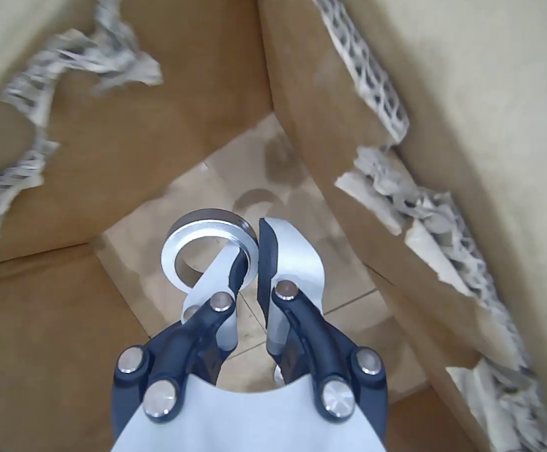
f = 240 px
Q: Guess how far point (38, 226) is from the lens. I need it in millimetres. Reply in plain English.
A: The camera is separated from point (38, 226) by 139 mm.
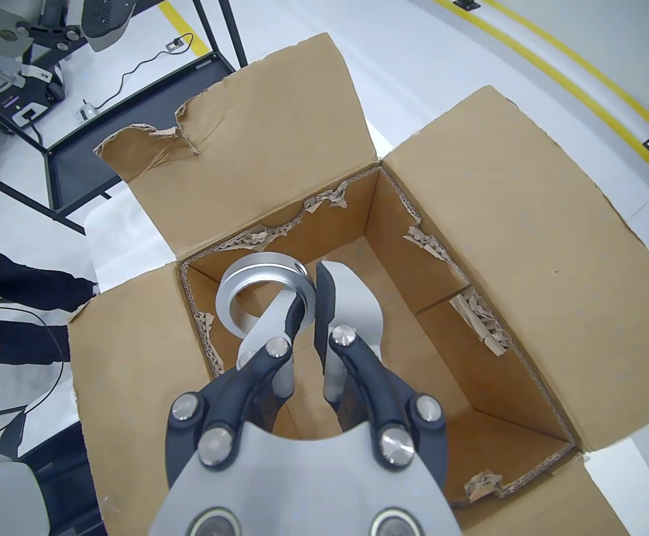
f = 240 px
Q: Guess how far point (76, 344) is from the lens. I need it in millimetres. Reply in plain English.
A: The camera is separated from point (76, 344) by 218 mm.
